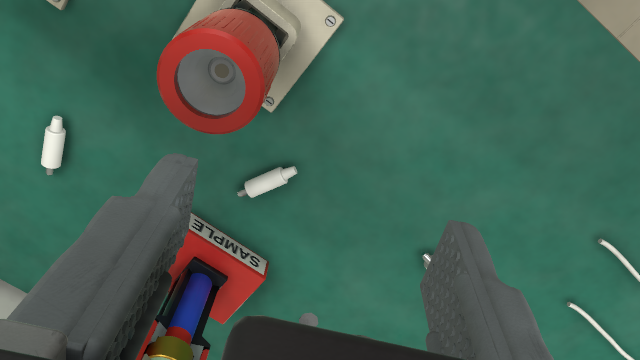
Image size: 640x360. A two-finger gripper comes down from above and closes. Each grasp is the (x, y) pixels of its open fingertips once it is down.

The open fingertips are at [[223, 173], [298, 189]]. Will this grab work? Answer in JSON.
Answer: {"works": false, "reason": "slips"}

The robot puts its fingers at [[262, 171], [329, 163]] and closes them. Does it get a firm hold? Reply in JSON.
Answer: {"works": false, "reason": "finger_hits_object"}

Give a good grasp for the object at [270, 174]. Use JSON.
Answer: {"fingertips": [[254, 159], [279, 197]]}

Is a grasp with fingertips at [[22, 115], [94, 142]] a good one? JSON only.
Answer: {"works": true}

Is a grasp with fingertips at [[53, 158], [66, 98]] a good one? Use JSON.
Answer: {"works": false, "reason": "finger_hits_object"}

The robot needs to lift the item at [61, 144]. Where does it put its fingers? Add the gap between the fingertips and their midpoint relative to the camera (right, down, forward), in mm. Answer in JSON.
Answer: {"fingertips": [[32, 135], [81, 152]], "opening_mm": 34, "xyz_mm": [-183, -25, 340]}

